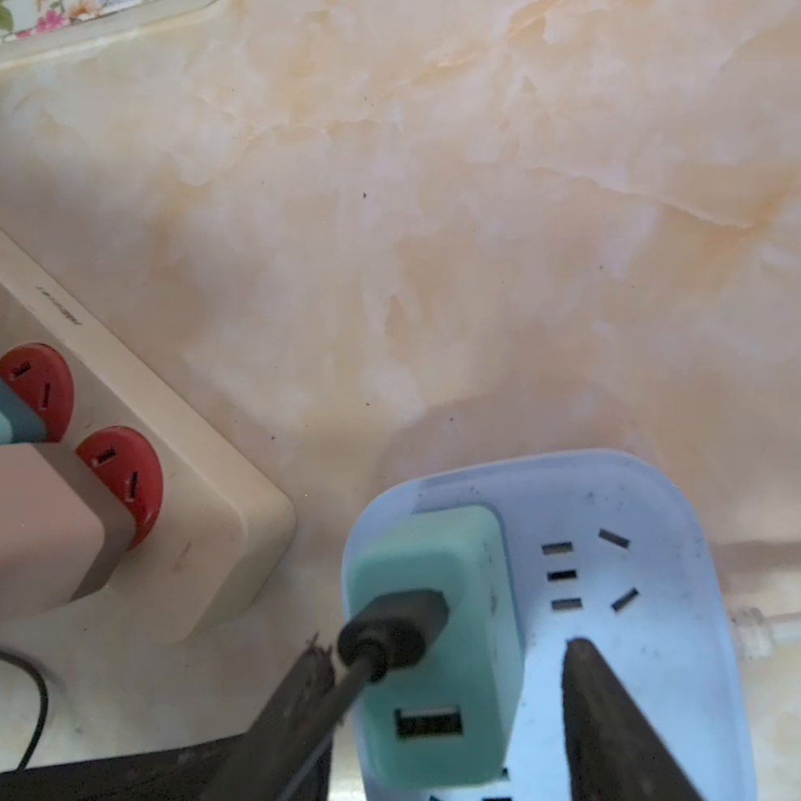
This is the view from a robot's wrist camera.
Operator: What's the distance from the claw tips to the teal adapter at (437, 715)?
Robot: 0.9cm
